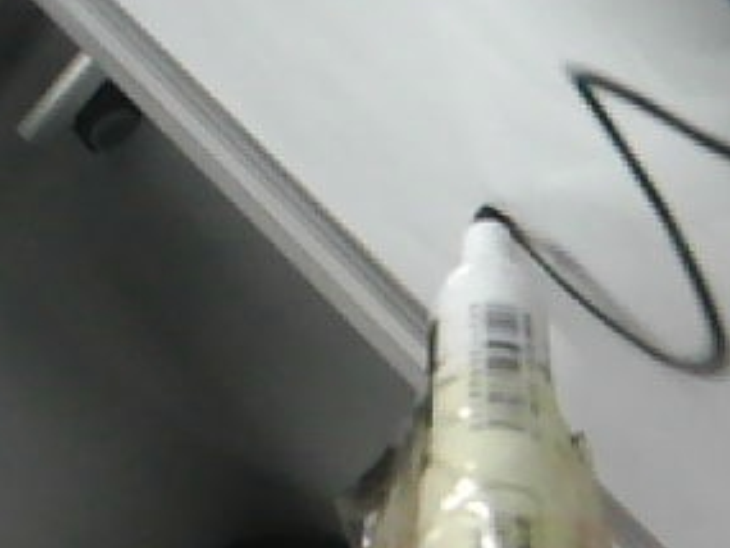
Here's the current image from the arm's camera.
If you measured straight from the spot at (x=170, y=300) to the spot at (x=106, y=380) with a ruler, what would you get?
A. 3 inches
B. 9 inches
C. 4 inches
D. 6 inches
Answer: C. 4 inches
How much is the distance from the spot at (x=377, y=306) to the spot at (x=267, y=201)?
A. 2 inches
B. 3 inches
C. 1 inch
Answer: C. 1 inch
What's the 3D distance the spot at (x=623, y=188) to the spot at (x=293, y=416)?
A. 82 inches
B. 39 inches
Answer: B. 39 inches
How much greater is the camera distance to the spot at (x=293, y=416) than to the spot at (x=623, y=188)?
A. 39 inches
B. 20 inches
C. 11 inches
Answer: A. 39 inches
Could you estimate how far the spot at (x=377, y=306) is from the camera?
A. 12 inches
B. 9 inches
Answer: B. 9 inches
